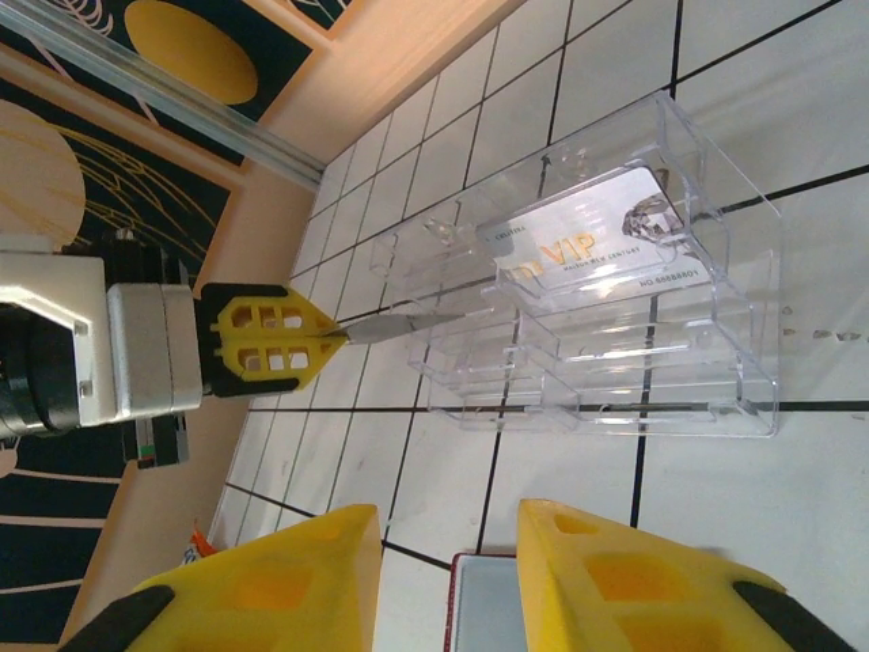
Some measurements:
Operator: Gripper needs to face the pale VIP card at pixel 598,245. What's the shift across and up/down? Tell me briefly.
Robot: Just 6.5 centimeters right and 0.5 centimeters up.
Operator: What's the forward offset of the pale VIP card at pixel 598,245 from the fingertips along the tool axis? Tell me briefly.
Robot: Approx. 14.7 centimeters.
